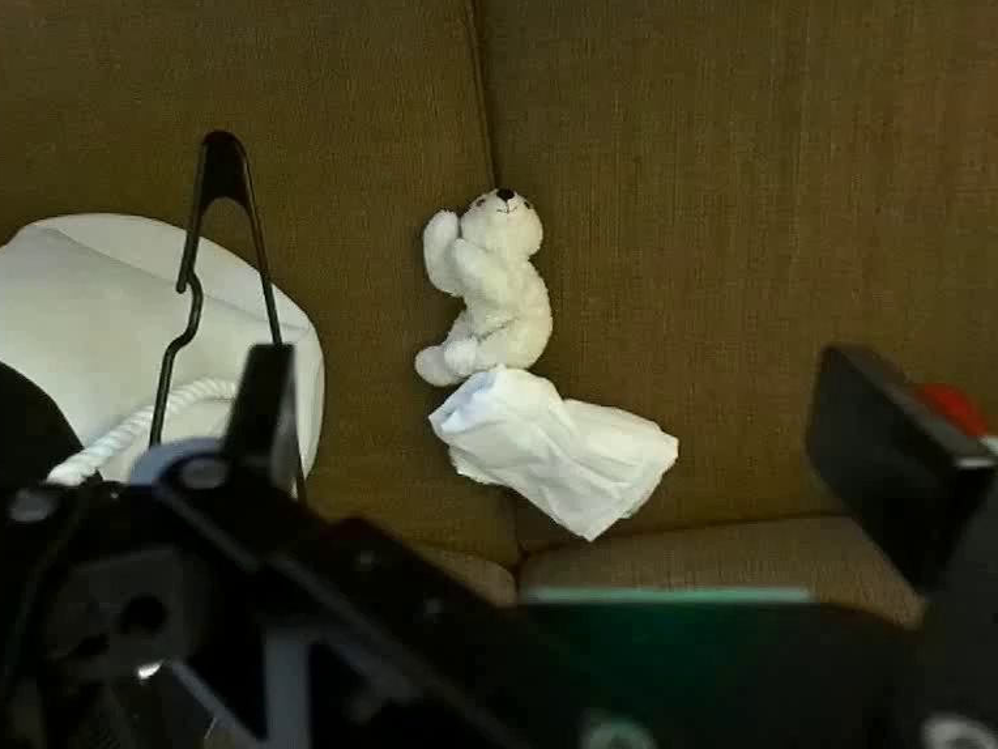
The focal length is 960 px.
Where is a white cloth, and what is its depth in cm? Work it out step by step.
Location: (584, 456)
Edge pixels: (454, 393), (649, 496)
Size in pixels = sqrt((649 - 454)**2 + (496 - 393)**2) = 221 px
Physical size ~ 19.3 cm
Depth = focal length * physical size / size in pixels = 960 * 19.3 / 221 = 83.8 cm
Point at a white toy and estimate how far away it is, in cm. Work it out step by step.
Location: (480, 243)
Edge pixels: (469, 207), (485, 369)
Size in pixels = sqrt((485 - 469)**2 + (369 - 207)**2) = 163 px
Physical size ~ 14.3 cm
Depth = focal length * physical size / size in pixels = 960 * 14.3 / 163 = 84.2 cm
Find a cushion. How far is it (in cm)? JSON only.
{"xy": [839, 25], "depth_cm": 73.7}
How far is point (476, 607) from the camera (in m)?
0.086
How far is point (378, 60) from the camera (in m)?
0.822
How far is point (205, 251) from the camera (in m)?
0.883
